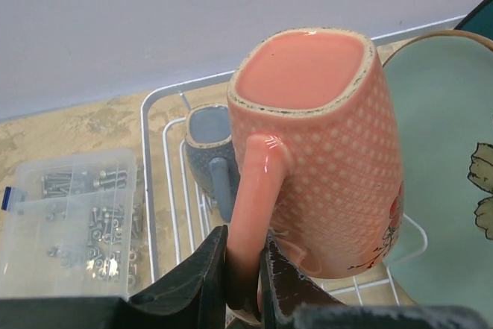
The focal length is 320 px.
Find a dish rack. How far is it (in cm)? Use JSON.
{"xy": [350, 289], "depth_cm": 30.3}
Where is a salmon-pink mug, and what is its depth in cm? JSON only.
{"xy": [315, 130], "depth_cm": 10.1}
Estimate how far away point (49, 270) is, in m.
0.337
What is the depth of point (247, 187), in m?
0.108
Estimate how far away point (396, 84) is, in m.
0.244
